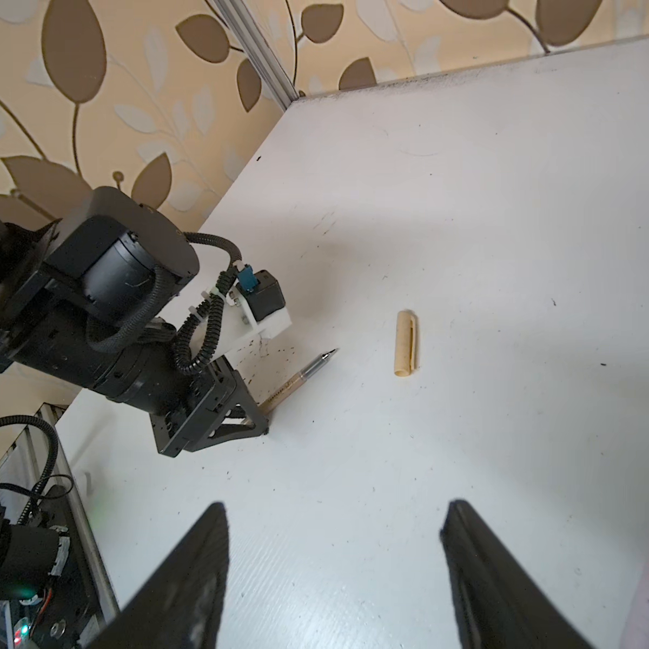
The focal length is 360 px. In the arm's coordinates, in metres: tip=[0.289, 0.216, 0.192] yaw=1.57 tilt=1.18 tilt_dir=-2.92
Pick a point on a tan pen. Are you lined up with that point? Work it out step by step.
Tan pen: at (322, 359)
Spot straight below the gripper: (475, 573)
Offset right in the image ≈ -0.108 m
Offset up in the image ≈ 0.173 m
Image right, in the arm's axes = (cos(yaw), sin(yaw)) = (cos(1.57), sin(1.57)) = (0.001, 1.000)
Image up, in the arm's axes = (-sin(yaw), cos(yaw)) = (-1.000, 0.001)
Move = offset right × image right + offset up × image up = -0.108 × (0.001, 1.000) + 0.173 × (-1.000, 0.001) = (-0.173, -0.108) m
Goal = tip + move = (0.289, 0.216) + (-0.173, -0.108) = (0.116, 0.108) m
Distance to move = √((-0.173)² + (-0.108)²) = 0.204 m
Lined up (within 0.02 m)? 0.204 ≥ 0.02, so no
